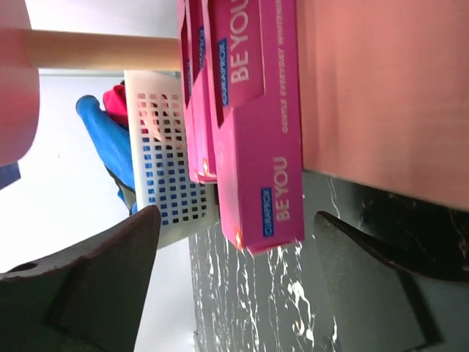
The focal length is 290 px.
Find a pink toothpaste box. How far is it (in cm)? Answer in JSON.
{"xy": [251, 55], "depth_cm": 12.5}
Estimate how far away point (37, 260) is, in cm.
8.3
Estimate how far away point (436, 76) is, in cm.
7.1
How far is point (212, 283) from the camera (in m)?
0.50
